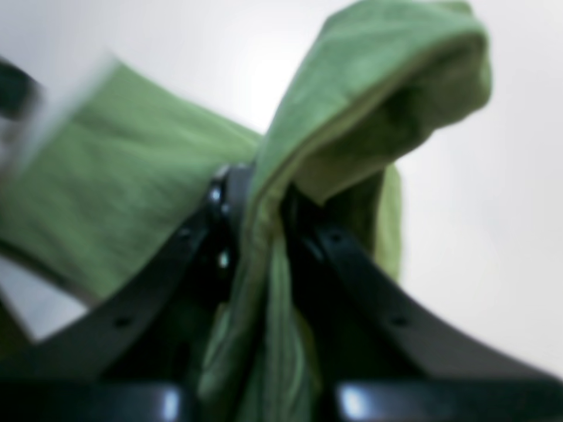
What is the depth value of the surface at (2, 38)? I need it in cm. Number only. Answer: 26.5
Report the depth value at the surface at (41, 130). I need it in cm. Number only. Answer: 24.1
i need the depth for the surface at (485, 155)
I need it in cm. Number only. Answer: 23.6
